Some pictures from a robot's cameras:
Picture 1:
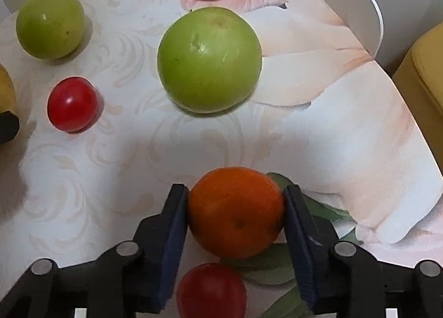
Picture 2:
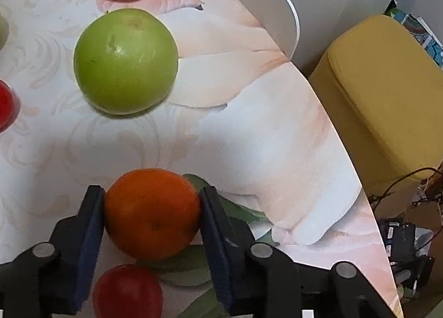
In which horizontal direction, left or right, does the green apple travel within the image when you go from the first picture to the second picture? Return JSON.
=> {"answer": "left"}
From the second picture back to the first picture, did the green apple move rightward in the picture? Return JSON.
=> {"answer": "yes"}
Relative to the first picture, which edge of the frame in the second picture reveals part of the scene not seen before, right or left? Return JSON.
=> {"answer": "right"}
